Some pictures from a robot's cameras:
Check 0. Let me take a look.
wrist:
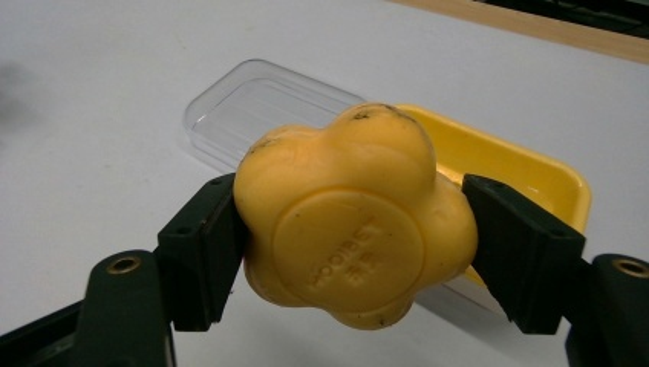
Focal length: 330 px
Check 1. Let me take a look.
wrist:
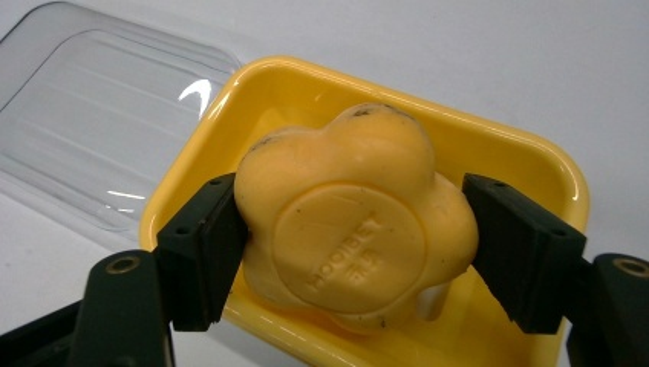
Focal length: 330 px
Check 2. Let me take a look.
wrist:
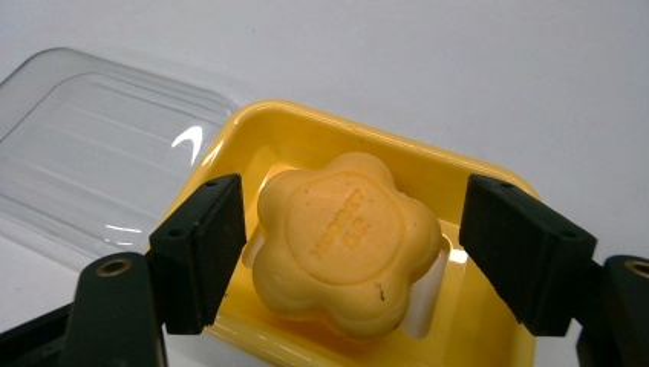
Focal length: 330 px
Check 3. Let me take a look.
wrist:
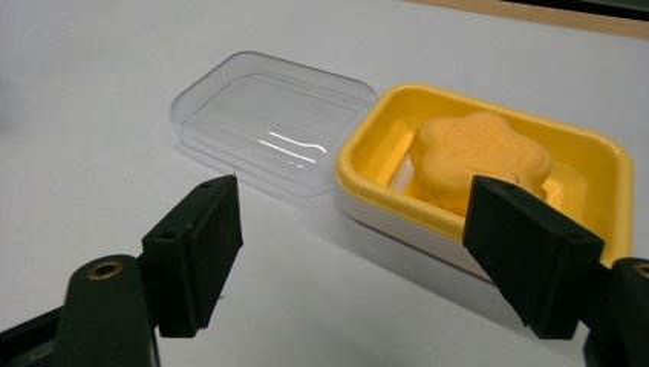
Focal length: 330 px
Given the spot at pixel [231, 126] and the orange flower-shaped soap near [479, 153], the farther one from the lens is the spot at pixel [231, 126].
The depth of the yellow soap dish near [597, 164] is 17.0 cm.
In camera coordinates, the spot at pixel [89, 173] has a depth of 22.1 cm.
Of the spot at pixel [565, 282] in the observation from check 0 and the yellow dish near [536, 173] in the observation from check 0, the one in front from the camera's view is the spot at pixel [565, 282] in the observation from check 0.
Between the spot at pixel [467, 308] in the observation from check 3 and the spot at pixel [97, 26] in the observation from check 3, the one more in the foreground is the spot at pixel [467, 308] in the observation from check 3.
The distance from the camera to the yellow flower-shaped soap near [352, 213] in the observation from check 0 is 7.2 cm.
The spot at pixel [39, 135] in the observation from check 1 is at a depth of 17.1 cm.
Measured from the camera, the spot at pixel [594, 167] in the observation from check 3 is 17.2 cm away.
